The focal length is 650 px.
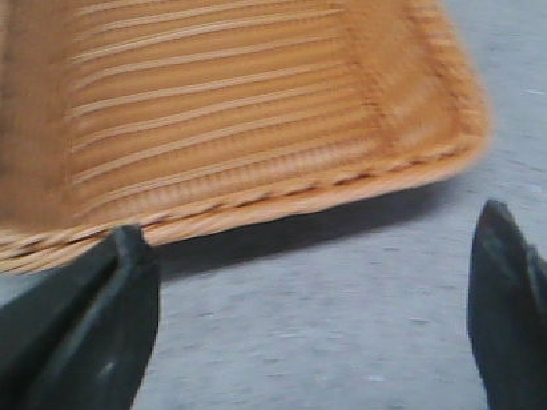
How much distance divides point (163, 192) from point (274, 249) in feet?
0.217

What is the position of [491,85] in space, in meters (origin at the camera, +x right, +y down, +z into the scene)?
(0.136, -0.074, 0.394)

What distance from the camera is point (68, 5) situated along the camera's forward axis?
0.434 metres

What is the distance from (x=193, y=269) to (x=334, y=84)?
135 millimetres

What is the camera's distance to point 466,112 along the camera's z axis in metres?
0.301

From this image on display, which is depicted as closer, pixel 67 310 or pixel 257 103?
pixel 67 310

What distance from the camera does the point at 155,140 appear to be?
371mm

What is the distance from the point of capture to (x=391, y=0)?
14.24 inches

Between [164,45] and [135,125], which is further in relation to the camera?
[164,45]

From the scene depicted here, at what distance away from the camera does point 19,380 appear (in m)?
0.077

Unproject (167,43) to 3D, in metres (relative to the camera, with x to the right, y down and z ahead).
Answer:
(-0.068, -0.103, 0.415)

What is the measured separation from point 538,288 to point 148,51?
0.358 m

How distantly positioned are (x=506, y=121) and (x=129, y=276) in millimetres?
325

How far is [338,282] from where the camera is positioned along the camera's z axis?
0.332 meters

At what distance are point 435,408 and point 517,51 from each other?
0.236 metres

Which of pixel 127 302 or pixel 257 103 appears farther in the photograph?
pixel 257 103

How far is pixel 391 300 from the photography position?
1.069 feet

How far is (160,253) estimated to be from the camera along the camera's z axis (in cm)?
34.6

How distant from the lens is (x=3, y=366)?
7.5 centimetres

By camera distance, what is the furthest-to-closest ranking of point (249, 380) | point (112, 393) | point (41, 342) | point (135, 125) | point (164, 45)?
point (164, 45) → point (135, 125) → point (249, 380) → point (112, 393) → point (41, 342)

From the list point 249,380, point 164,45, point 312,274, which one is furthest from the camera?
point 164,45

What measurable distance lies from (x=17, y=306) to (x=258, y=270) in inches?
9.88

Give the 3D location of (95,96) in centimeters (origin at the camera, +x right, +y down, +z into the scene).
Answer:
(-10.5, -6.5, 39.4)
